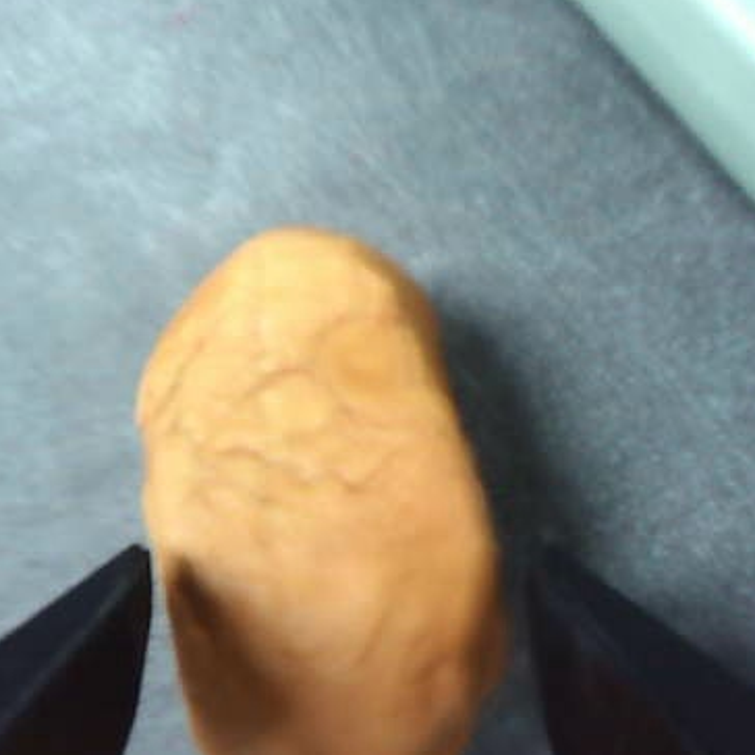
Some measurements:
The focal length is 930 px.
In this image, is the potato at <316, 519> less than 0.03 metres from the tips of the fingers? yes
